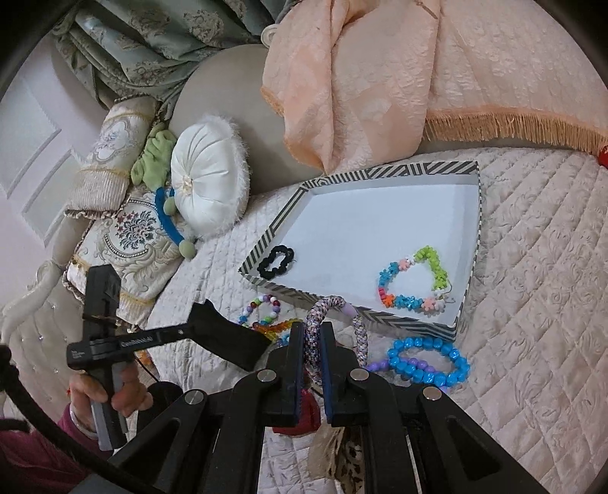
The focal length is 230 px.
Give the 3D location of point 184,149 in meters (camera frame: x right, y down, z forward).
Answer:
(-0.364, -0.360, 0.570)

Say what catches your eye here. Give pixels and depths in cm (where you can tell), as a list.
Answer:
- black scrunchie (276, 262): 39.3 cm
- striped box (471, 243)
- blue bead bracelet (429, 361)
- flower-bead bracelet (416, 279)
- braided hair tie (336, 303)
- quilted bed (532, 266)

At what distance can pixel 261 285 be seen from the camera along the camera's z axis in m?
0.365

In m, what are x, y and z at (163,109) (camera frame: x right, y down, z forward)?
(-0.617, -0.695, 0.699)

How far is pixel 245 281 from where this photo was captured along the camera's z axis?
1.390ft

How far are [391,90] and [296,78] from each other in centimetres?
19.2

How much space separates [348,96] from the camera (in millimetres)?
344

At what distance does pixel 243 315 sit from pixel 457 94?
48.1cm

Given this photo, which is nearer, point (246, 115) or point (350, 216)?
point (350, 216)

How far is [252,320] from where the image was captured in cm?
34.1

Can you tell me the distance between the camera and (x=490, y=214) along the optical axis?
0.685 feet

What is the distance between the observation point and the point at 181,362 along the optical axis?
0.382 m

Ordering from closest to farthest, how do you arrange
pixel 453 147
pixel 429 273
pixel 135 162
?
1. pixel 429 273
2. pixel 453 147
3. pixel 135 162

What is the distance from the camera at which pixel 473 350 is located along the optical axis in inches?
5.95

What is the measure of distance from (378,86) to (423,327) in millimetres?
373

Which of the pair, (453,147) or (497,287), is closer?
(497,287)

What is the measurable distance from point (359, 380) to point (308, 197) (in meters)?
0.431

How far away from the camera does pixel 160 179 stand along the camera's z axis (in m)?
0.770
